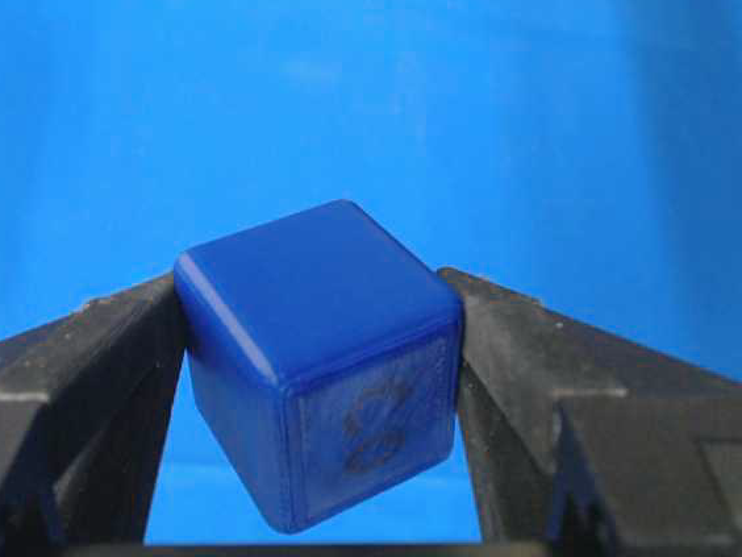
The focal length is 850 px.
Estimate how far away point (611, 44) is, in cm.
51.7
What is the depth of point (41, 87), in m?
0.42
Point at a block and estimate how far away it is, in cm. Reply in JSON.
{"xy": [321, 379], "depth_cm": 11.1}
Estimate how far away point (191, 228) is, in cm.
42.0
